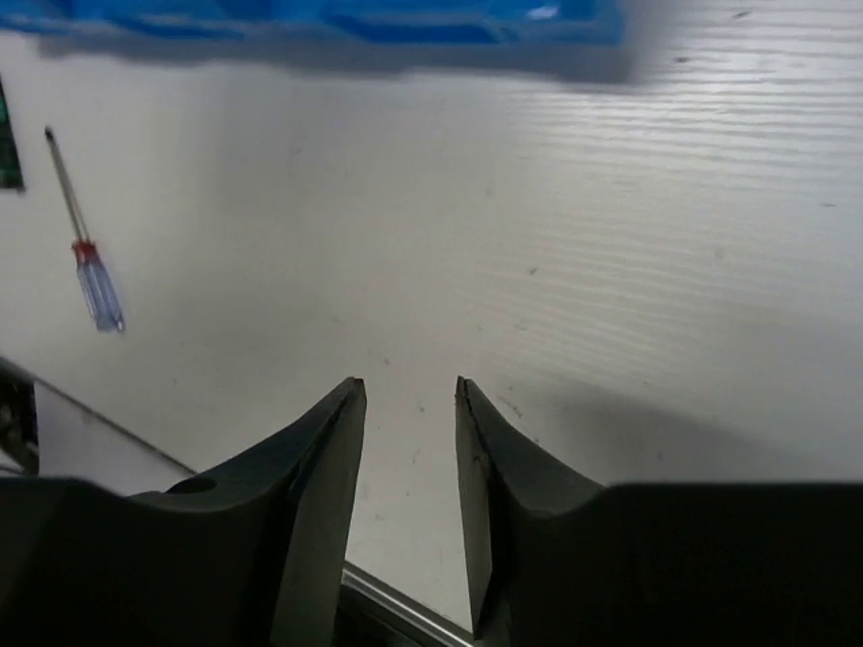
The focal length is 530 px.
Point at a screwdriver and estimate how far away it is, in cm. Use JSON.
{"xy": [100, 295], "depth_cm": 41.2}
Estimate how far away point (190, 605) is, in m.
0.05
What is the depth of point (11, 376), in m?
0.54
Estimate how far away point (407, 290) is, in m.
0.28
